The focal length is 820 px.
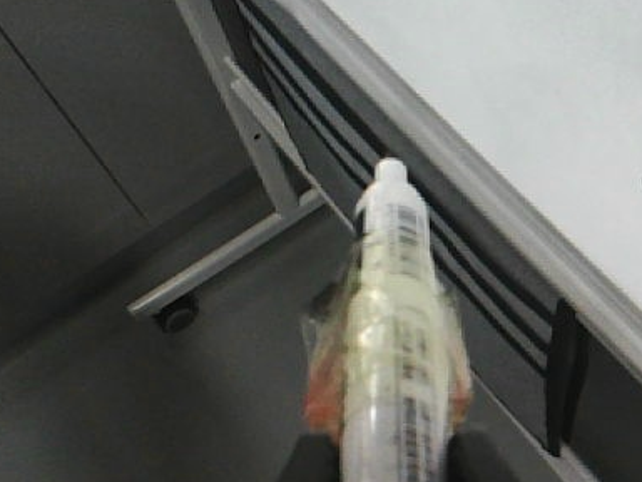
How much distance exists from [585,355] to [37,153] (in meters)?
0.809

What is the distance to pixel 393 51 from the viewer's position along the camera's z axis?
38.2cm

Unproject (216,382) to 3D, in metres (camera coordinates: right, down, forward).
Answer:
(-0.157, 0.214, 1.254)

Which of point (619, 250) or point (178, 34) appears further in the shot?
point (178, 34)

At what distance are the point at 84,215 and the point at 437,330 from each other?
3.716 ft

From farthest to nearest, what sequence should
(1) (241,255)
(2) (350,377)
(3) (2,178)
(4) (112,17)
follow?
(1) (241,255)
(3) (2,178)
(4) (112,17)
(2) (350,377)

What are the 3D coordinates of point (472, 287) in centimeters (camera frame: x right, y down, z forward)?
(10.2, 3.1, 54.6)

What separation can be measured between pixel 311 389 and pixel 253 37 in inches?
23.15

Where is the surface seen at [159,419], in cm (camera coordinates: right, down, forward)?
(-24.0, 26.7, 124.7)

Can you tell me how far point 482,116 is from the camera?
1.131ft

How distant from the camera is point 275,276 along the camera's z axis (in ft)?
4.324

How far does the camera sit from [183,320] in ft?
4.310

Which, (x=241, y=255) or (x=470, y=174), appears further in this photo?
(x=241, y=255)

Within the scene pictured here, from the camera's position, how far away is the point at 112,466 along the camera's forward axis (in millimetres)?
1226

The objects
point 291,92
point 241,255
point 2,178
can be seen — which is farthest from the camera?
point 241,255

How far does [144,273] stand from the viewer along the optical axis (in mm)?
1341

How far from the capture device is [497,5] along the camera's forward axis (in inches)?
12.82

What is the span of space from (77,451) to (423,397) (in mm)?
1233

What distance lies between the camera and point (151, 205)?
125.0 centimetres

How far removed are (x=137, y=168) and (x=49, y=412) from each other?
1.357 feet

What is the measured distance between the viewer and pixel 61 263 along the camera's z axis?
1.256m

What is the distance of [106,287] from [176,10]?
0.508 metres

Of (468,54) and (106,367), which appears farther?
(106,367)
